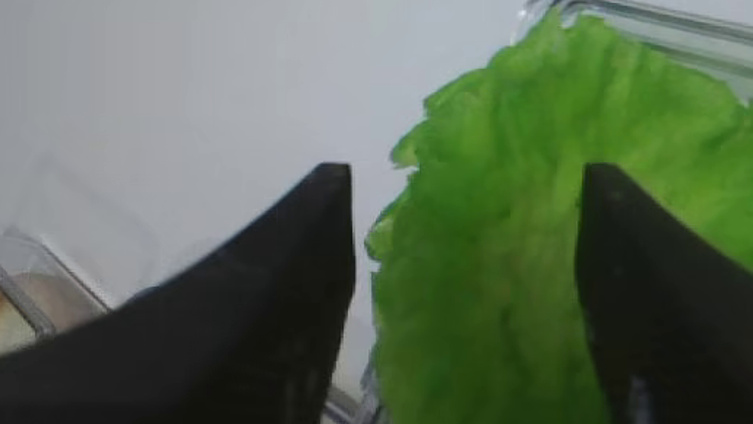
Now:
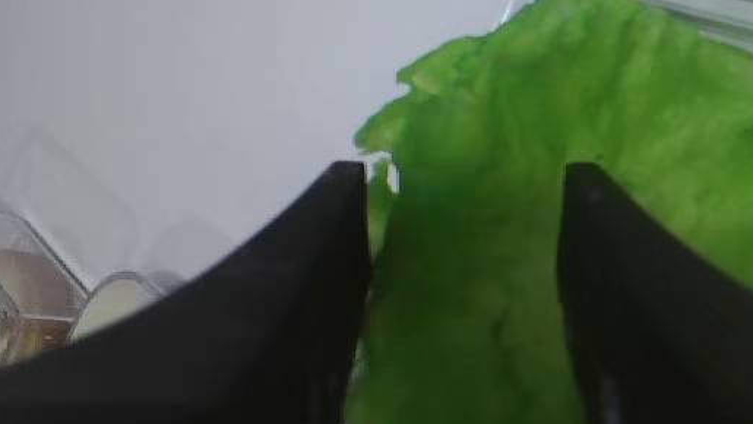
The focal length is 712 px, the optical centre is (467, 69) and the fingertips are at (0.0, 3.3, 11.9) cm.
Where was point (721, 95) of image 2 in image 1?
[686, 112]
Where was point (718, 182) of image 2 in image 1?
[683, 184]
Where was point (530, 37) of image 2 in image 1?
[526, 57]
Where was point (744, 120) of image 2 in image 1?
[705, 133]
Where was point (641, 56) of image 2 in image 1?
[621, 79]
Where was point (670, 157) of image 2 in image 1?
[644, 164]
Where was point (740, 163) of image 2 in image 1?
[701, 168]
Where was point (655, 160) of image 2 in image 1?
[632, 166]
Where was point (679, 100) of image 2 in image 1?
[651, 116]
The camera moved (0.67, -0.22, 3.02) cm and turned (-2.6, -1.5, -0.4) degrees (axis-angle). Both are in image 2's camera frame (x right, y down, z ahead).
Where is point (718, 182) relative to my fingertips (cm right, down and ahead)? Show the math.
Same point in image 1: (683, 184)
Lens distortion: small
With the camera's turn undone = (683, 184) rotated by (2.6, 1.5, 0.4) degrees = (701, 153)
Shift in y = 153 - 182 = -29 px
Pixels from centre = 153 - 69 = 84 px
Depth = (focal length * move down - pixels from centre * move ahead) / shift = (712 * (-0.22) - 84 * 3.02) / (-29) = (-156.64 - 253.68) / (-29) = -410.32 / (-29) = 14.1 cm
Right of the camera = (x - centre x) * depth / focal length = (718 - 467) * 14.1 / 712 = 5.0 cm
Down from the camera = (y - centre y) * depth / focal length = (182 - 69) * 14.1 / 712 = 2.2 cm
Offset = (right, down, depth) - fingertips = (5.0, 2.2, 14.1) - (0.0, 3.3, 11.9) = (5.0, -1.1, 2.2) cm
Would closing now pinch that exact spot? no
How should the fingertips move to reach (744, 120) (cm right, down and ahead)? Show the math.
Same point in image 1: (705, 133)
Lens distortion: small
With the camera's turn undone = (705, 133) rotated by (2.6, 1.5, 0.4) degrees = (725, 103)
Shift in x = 725 - 744 = -19 px
Pixels from centre = 725 - 467 = 258 px
Depth = (focal length * move right - pixels from centre * move ahead) / shift = (712 * 0.67 - 258 * 3.02) / (-19) = (477.04 - 779.16) / (-19) = -302.12 / (-19) = 15.9 cm
Right of the camera = (x - centre x) * depth / focal length = (744 - 467) * 15.9 / 712 = 6.2 cm
Down from the camera = (y - centre y) * depth / focal length = (120 - 69) * 15.9 / 712 = 1.1 cm
Offset = (right, down, depth) - fingertips = (6.2, 1.1, 15.9) - (0.0, 3.3, 11.9) = (6.2, -2.2, 4.0) cm
Would closing now pinch that exact spot? no
